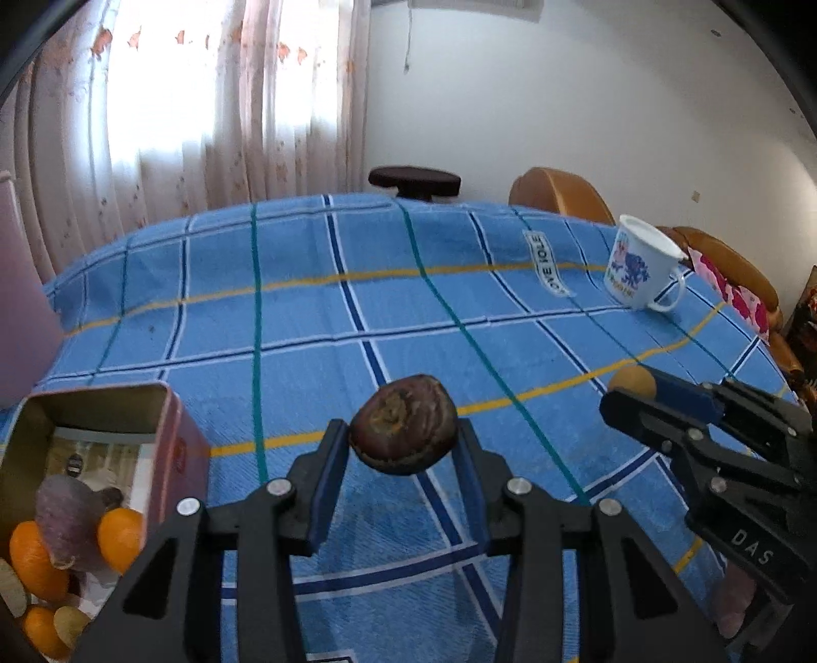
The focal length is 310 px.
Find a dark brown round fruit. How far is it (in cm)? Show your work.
Pixel: (404, 429)
Opposite edges: (361, 459), (449, 395)
Size in the image = sqrt((449 - 361)**2 + (459 - 395)**2) = 109 px
True size ~ 3.9 cm
Distance from the camera = focal length * true size / size in the image = 310 * 3.9 / 109 = 11.1 cm
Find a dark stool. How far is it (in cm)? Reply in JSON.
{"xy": [415, 182], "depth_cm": 172.2}
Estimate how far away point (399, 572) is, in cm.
10.8
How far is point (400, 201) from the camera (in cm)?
31.1
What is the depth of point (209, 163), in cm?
89.7
